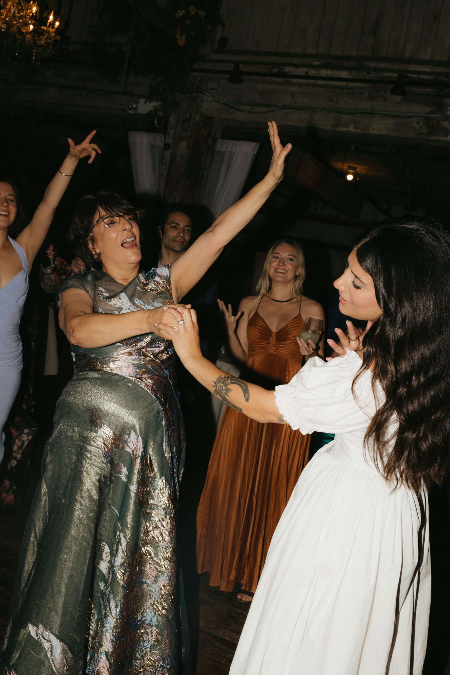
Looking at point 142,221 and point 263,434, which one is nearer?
point 142,221

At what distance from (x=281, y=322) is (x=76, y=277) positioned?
158cm

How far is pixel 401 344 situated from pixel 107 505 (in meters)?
1.07

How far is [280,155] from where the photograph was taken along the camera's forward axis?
1.71 metres

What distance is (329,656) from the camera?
4.17 ft

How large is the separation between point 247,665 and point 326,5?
528 centimetres

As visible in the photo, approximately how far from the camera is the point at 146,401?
1693 millimetres

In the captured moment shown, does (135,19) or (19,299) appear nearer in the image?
(19,299)

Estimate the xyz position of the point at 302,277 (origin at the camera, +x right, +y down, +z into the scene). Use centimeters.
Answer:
(50, -38, 322)

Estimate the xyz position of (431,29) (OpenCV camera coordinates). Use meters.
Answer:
(1.81, -2.70, 4.40)

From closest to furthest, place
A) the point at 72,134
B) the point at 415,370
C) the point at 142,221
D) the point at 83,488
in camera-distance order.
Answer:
the point at 415,370, the point at 83,488, the point at 142,221, the point at 72,134

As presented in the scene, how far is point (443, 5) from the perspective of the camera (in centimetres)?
436

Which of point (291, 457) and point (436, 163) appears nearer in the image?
point (291, 457)

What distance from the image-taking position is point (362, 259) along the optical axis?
1305 millimetres

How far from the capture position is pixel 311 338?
2.59 meters

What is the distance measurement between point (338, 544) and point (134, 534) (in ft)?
2.28

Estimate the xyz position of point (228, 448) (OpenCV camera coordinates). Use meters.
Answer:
(0.02, 0.64, 2.89)

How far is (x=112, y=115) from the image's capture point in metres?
5.65

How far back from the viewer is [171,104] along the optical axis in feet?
17.3

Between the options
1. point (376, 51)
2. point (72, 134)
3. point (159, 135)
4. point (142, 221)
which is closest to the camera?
point (142, 221)

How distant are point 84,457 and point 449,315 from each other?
1.21m

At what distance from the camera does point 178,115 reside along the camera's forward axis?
17.3 feet

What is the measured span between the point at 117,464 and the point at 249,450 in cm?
132
